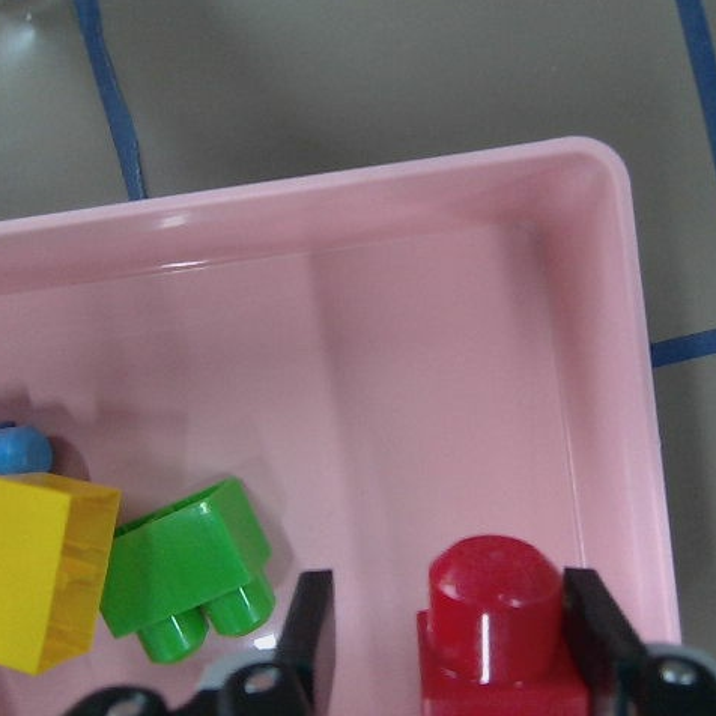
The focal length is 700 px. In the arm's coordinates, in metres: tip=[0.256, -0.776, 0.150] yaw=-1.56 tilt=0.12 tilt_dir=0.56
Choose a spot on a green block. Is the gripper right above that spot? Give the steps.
Green block: pixel (187, 564)
Going straight down, the gripper lands at: (447, 608)
Error right in the picture ≈ -0.101 m
Error up in the picture ≈ -0.021 m (measured parallel to the ground, though from here the point appears above the landing spot)
Picture right, in the arm's axes = (cos(yaw), sin(yaw)) = (cos(-1.56), sin(-1.56)) = (0.011, -1.000)
Picture up, in the arm's axes = (-sin(yaw), cos(yaw)) = (1.000, 0.011)
Move = error right × picture right + error up × picture up = -0.101 × (0.011, -1.000) + (-0.021) × (1.000, 0.011) = (-0.022, 0.101) m
Target = tip + move = (0.256, -0.776) + (-0.022, 0.101) = (0.234, -0.675) m
Distance to move = √((-0.022)² + 0.101²) = 0.103 m
Lined up (within 0.02 m)? 0.103 ≥ 0.02, so no
